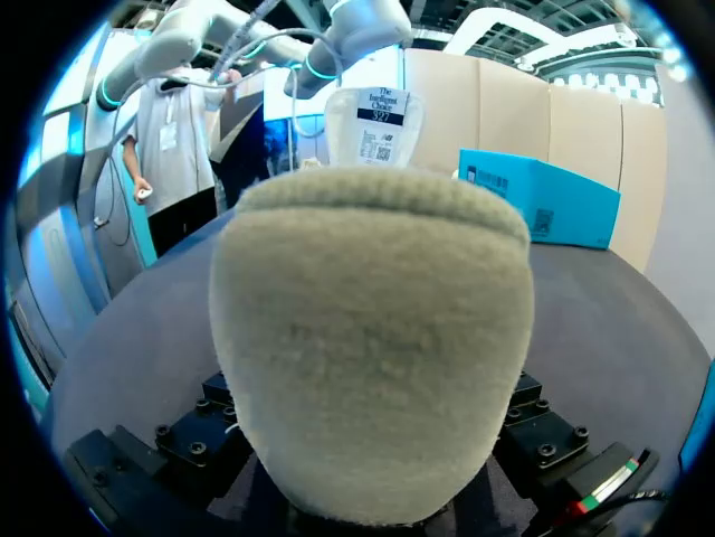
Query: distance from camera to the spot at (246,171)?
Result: 5.4 ft
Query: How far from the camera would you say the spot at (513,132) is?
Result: 5.0 ft
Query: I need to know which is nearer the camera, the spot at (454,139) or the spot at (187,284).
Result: the spot at (187,284)
